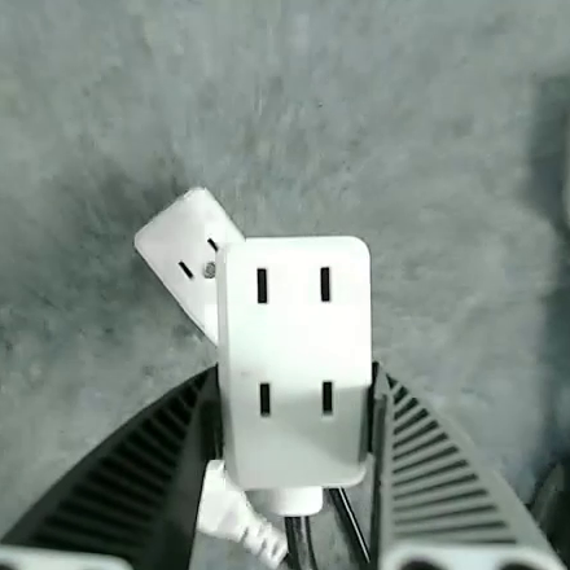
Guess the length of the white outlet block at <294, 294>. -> 0.053 m.
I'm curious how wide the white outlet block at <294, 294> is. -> 0.032 m.
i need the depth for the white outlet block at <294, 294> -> 0.118 m.
